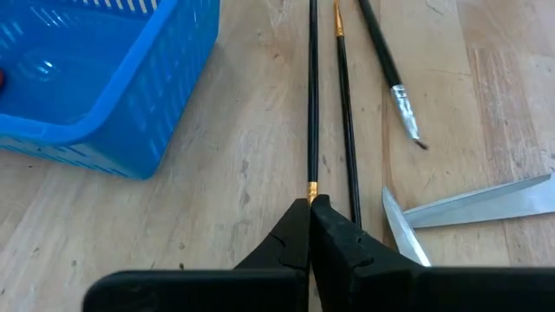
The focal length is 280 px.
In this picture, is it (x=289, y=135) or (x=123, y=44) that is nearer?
(x=289, y=135)

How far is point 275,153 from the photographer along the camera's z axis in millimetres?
132

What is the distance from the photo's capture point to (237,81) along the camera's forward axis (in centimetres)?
14.9

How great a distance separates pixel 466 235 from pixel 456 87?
81 mm

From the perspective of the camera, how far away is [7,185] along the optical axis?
0.114m

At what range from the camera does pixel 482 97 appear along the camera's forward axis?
5.82 inches

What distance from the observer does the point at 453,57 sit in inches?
6.29

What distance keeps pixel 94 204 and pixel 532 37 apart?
24.6 centimetres

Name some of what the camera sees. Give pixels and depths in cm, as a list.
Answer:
- thin brush (312, 95): 14.5 cm

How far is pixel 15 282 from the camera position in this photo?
104mm

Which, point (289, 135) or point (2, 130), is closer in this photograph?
point (2, 130)

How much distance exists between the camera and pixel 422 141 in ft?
0.445

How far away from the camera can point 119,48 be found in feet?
0.509

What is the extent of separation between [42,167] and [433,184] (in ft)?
0.543

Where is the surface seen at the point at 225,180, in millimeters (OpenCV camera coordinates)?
(-24, 10, 126)

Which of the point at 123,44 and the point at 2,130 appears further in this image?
the point at 123,44

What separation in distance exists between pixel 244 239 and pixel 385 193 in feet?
0.206

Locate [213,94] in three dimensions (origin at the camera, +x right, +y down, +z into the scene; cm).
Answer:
(-3.4, -3.3, 14.5)
